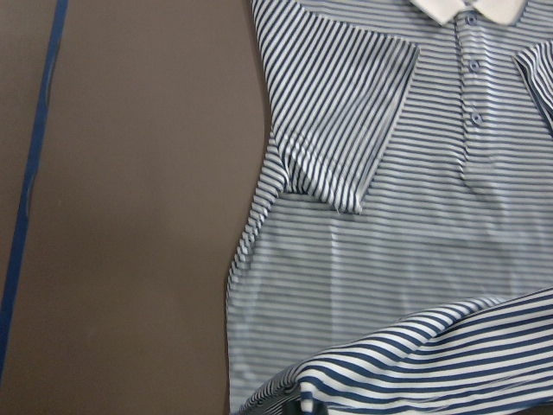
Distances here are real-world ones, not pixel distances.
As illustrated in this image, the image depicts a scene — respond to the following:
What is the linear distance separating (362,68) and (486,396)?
11.26 inches

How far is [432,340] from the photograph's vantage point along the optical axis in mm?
248

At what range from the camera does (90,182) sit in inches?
13.39

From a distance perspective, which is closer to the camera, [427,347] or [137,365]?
[427,347]

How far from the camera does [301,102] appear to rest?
0.369m

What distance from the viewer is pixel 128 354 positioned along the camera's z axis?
323 mm

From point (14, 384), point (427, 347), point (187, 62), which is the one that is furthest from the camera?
point (187, 62)

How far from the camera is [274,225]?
351 millimetres

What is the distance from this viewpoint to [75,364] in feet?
1.042

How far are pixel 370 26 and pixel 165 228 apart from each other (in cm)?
27.2

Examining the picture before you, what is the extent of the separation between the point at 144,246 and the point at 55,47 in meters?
0.195

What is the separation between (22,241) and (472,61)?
437 millimetres

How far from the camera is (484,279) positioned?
0.359 metres

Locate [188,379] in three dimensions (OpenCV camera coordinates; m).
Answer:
(-0.071, 0.137, 0.324)

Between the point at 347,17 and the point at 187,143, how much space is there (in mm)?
197

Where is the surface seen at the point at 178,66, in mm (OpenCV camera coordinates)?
(-89, -130, 364)

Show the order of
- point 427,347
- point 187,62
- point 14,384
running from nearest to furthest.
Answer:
1. point 427,347
2. point 14,384
3. point 187,62

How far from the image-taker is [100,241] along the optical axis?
1.096 feet

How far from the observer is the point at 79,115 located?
0.347 m

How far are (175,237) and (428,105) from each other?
0.263m

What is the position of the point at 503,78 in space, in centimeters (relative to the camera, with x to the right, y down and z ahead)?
(22.2, -12.9, 39.3)

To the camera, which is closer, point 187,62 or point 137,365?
point 137,365
